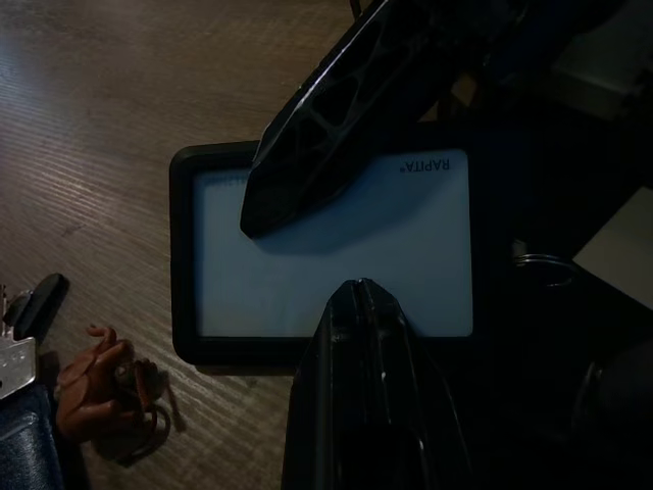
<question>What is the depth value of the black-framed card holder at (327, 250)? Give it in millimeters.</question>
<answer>The camera is 113 millimeters from the black-framed card holder at (327, 250).</answer>
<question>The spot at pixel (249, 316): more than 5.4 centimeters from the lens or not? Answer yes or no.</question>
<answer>yes</answer>
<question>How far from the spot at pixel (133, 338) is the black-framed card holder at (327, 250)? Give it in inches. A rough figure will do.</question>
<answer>Estimated: 3 inches.</answer>
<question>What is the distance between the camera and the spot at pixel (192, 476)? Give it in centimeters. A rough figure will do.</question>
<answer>Approximately 11 centimeters.</answer>
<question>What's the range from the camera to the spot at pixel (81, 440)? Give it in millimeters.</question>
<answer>That's 113 millimeters.</answer>
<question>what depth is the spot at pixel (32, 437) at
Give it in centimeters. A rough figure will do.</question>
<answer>Approximately 12 centimeters.</answer>
